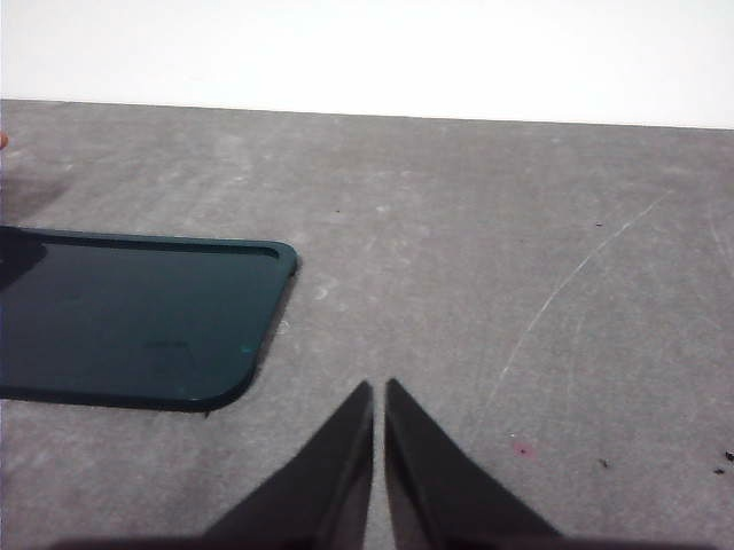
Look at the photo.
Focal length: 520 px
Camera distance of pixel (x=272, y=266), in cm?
Along the camera's viewing axis, pixel (x=272, y=266) is 37.6 cm out.
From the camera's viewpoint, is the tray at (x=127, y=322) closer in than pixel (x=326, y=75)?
Yes.
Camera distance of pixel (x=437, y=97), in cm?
Looking through the camera, pixel (x=437, y=97) is about 65.7 cm away.
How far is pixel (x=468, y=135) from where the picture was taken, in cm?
The camera sees pixel (x=468, y=135) at a depth of 62.9 cm.
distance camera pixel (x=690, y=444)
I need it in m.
From where the picture was taken, pixel (x=690, y=444) is about 0.253 m away.
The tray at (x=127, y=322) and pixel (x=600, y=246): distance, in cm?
Straight-line distance, the tray at (x=127, y=322) to pixel (x=600, y=246): 34.6 cm.
